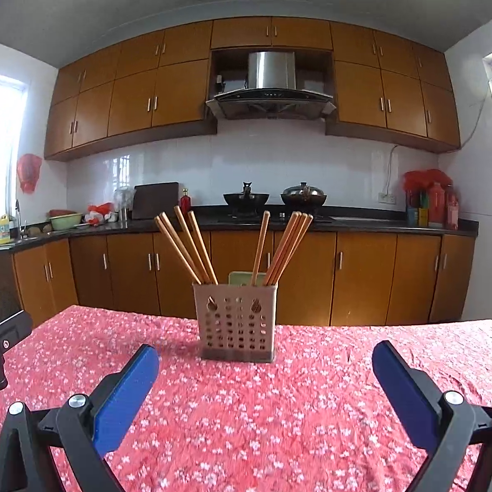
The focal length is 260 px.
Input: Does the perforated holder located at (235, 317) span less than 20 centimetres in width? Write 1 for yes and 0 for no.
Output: 1
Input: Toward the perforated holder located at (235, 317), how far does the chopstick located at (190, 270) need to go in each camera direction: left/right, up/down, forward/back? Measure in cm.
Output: 6.4 to the right; 7.4 down; 2.6 forward
